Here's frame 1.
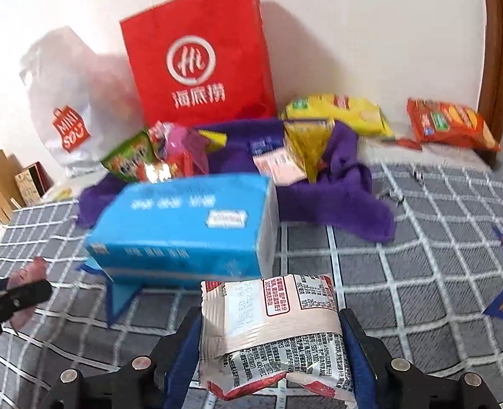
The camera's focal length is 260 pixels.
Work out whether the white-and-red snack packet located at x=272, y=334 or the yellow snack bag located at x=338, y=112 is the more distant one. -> Between the white-and-red snack packet located at x=272, y=334 and the yellow snack bag located at x=338, y=112, the more distant from the lens is the yellow snack bag.
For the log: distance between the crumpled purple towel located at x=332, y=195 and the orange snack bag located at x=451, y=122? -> Measured point to point, the crumpled purple towel located at x=332, y=195 and the orange snack bag located at x=451, y=122 are 35 centimeters apart.
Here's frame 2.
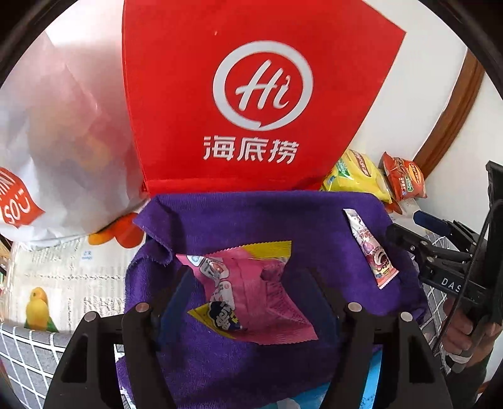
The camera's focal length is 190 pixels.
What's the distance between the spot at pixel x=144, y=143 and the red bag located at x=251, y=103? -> The straight-line distance between the spot at pixel x=144, y=143 and the red bag located at x=251, y=103 is 10 centimeters.
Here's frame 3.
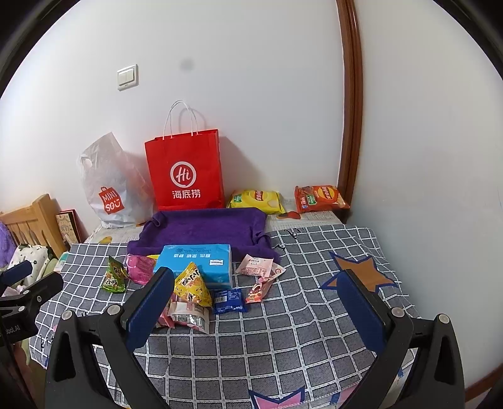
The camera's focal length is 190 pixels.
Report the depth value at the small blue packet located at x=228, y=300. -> The distance between the camera and the small blue packet located at x=228, y=300 comes out to 33 centimeters.
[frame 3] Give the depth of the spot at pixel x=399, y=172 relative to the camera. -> The camera is separated from the spot at pixel x=399, y=172 by 42 centimeters.
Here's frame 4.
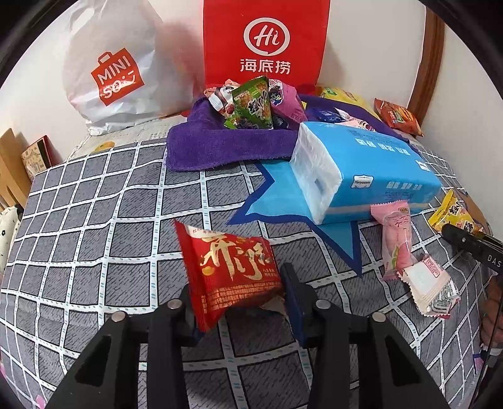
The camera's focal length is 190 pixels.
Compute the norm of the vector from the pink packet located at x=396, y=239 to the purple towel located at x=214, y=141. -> A string stretched from the pink packet located at x=396, y=239 to the purple towel located at x=214, y=141 would measure 19 centimeters.
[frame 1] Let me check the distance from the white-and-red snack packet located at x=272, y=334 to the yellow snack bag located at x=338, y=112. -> Straight-line distance, the white-and-red snack packet located at x=272, y=334 to the yellow snack bag located at x=338, y=112: 39 centimeters.
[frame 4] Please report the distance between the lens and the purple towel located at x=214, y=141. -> Seen from the camera, the purple towel located at x=214, y=141 lies at a depth of 17 centimeters.
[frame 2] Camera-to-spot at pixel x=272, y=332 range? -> The spot at pixel x=272, y=332 has a depth from the camera of 12 centimeters.
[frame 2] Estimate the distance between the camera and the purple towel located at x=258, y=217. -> The purple towel located at x=258, y=217 has a depth from the camera of 23 centimeters.
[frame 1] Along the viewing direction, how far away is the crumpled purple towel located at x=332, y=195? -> In camera coordinates, the crumpled purple towel located at x=332, y=195 has a depth of 22 centimeters.
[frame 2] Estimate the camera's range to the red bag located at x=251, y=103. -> From where the picture was taken, the red bag located at x=251, y=103 is about 14 centimeters away.
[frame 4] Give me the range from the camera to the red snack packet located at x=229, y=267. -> The z-distance from the camera to the red snack packet located at x=229, y=267 is 9 centimeters.
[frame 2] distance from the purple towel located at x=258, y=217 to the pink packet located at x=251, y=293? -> Going straight from the purple towel located at x=258, y=217 to the pink packet located at x=251, y=293 covers 11 centimeters.
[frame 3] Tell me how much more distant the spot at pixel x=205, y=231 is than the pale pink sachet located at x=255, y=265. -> From the viewpoint, the spot at pixel x=205, y=231 is farther than the pale pink sachet located at x=255, y=265 by approximately 15 centimeters.
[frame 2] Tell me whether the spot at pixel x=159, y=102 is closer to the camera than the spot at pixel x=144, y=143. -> yes
